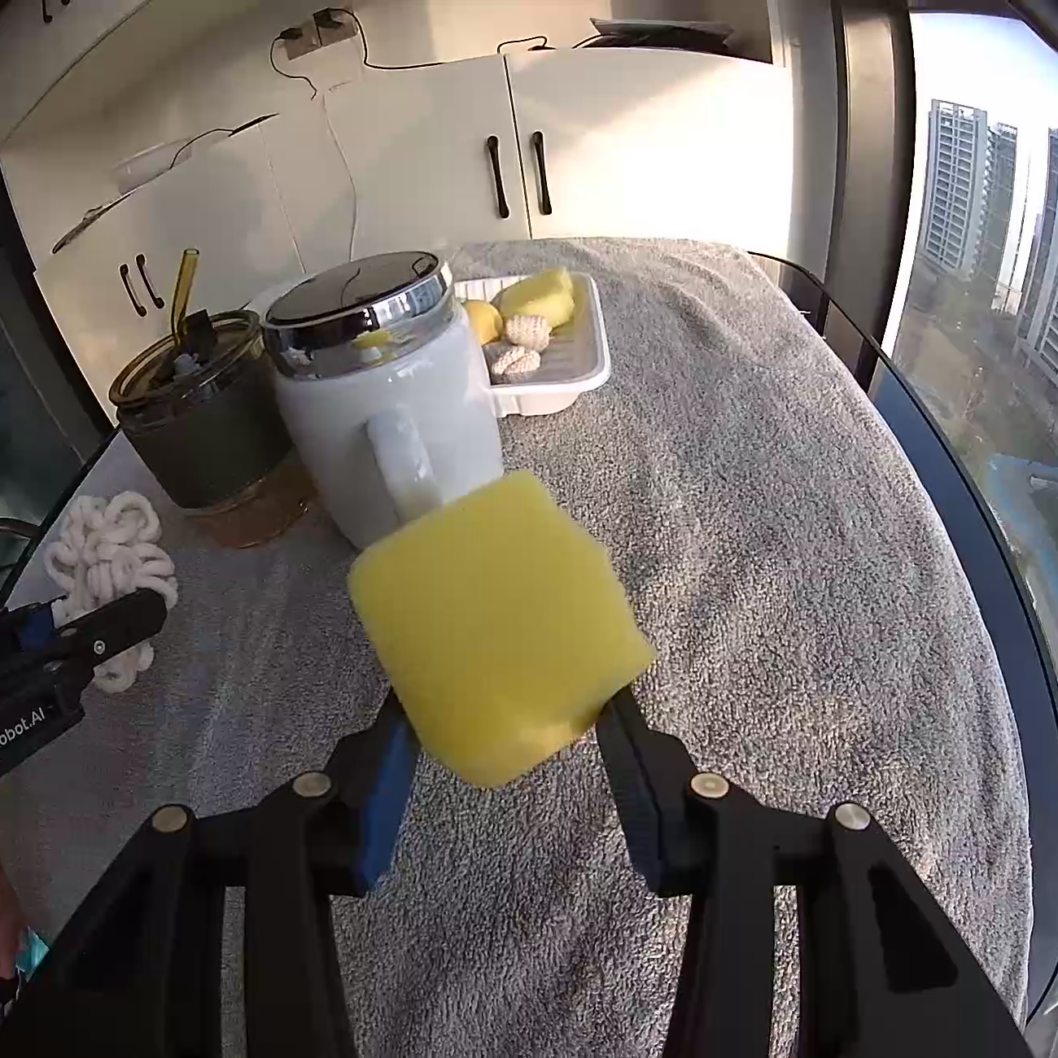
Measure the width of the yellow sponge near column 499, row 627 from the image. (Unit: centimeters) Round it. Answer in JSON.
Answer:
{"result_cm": 6}
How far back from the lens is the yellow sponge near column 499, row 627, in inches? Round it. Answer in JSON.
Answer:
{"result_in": 4}
